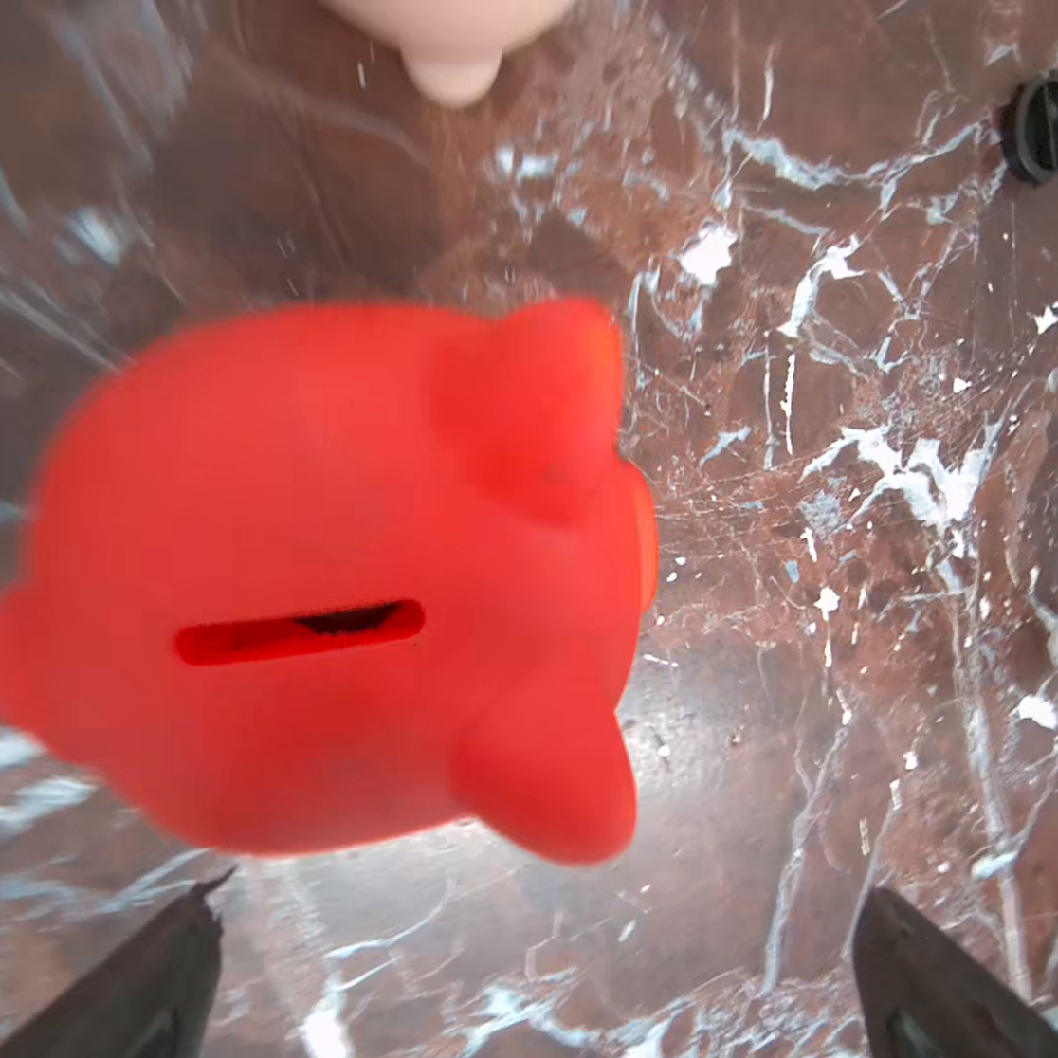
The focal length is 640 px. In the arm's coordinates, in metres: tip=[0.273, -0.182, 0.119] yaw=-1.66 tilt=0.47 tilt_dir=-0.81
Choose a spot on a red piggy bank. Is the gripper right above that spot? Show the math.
Red piggy bank: at (337, 673)
Going straight down, the gripper lands at: (419, 699)
Offset right in the image ≈ -0.026 m
Offset up in the image ≈ 0.037 m
Image right, in the arm's axes = (cos(yaw), sin(yaw)) = (cos(-1.66), sin(-1.66)) = (-0.089, -0.996)
Image up, in the arm's axes = (-sin(yaw), cos(yaw)) = (0.996, -0.089)
Move = offset right × image right + offset up × image up = -0.026 × (-0.089, -0.996) + 0.037 × (0.996, -0.089) = (0.039, 0.023) m
Goal = tip + move = (0.273, -0.182) + (0.039, 0.023) = (0.312, -0.159) m
Length of the move = √(0.039² + 0.023²) = 0.045 m
Lined up (within 0.02 m)? 0.045 ≥ 0.02, so no
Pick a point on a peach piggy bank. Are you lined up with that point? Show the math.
Peach piggy bank: at (456, 37)
Going straight down, the gripper lands at: (419, 699)
Offset right in the image ≈ 0.006 m
Offset up in the image ≈ 0.155 m
Image right, in the arm's axes = (cos(yaw), sin(yaw)) = (cos(-1.66), sin(-1.66)) = (-0.089, -0.996)
Image up, in the arm's axes = (-sin(yaw), cos(yaw)) = (0.996, -0.089)
Move = offset right × image right + offset up × image up = 0.006 × (-0.089, -0.996) + 0.155 × (0.996, -0.089) = (0.154, -0.020) m
Goal = tip + move = (0.273, -0.182) + (0.154, -0.020) = (0.427, -0.202) m
Length of the move = √(0.154² + (-0.020)²) = 0.155 m
Lined up (within 0.02 m)? 0.155 ≥ 0.02, so no
